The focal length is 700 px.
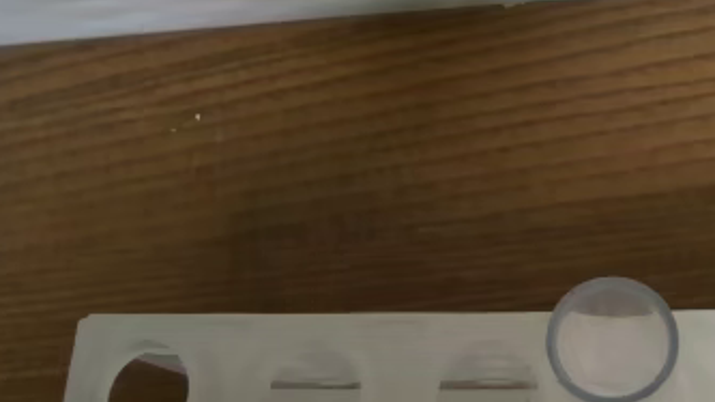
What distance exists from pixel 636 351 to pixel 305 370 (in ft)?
0.200

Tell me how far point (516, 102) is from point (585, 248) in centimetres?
5.9

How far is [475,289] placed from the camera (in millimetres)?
221

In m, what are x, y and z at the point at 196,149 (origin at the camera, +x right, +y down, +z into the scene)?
(-0.055, -0.018, 0.259)

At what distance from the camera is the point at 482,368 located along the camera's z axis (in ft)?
0.408

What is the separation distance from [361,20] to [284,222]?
8.3 cm

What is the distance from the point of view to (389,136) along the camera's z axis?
24.7cm

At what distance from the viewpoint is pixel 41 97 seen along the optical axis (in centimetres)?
27.9

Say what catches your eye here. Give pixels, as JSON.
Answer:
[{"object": "clear plastic rack", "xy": [209, 394]}]

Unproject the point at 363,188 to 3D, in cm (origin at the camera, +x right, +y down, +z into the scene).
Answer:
(0.3, -0.4, 24.2)

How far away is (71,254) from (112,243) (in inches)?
0.55

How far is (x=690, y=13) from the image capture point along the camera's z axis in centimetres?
24.5

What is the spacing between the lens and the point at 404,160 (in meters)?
0.243

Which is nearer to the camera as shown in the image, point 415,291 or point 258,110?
point 415,291

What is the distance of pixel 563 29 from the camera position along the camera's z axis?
0.825ft

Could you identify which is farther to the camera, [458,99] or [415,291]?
[458,99]

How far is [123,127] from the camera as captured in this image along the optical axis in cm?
26.8

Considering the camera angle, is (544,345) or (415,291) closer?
(544,345)
